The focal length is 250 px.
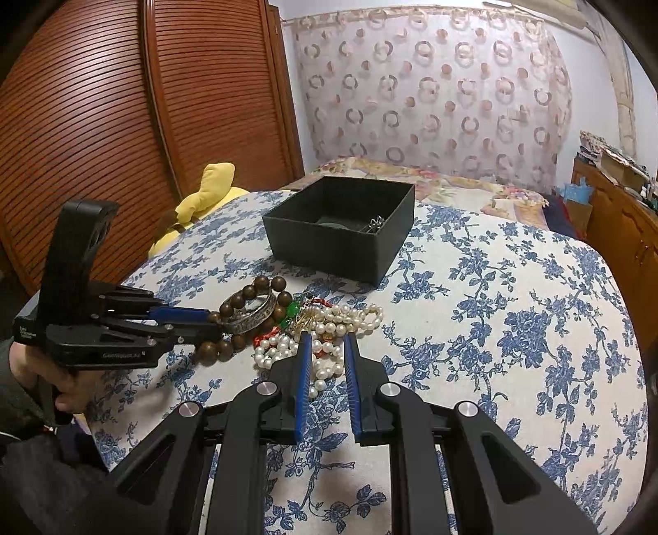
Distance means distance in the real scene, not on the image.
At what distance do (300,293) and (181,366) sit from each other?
134 mm

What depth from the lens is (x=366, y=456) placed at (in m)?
0.123

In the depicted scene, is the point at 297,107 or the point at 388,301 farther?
the point at 297,107

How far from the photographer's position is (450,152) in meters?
1.698

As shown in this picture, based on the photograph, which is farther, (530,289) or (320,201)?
(320,201)

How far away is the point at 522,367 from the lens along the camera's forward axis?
0.463 feet

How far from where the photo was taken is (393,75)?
1.491 m

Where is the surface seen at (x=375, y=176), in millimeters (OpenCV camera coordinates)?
(263, -559, 1310)

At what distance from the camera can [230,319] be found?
19.7 centimetres

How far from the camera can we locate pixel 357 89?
5.538 feet

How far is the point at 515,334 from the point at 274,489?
21.1 centimetres

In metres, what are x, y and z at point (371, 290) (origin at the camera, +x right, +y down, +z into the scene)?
(0.040, 0.012, 0.233)

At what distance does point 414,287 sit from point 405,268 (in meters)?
0.028

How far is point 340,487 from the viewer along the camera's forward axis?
0.359ft

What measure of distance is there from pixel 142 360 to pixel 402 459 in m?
0.154

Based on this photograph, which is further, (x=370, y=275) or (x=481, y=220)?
(x=481, y=220)

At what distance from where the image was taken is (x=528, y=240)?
255mm
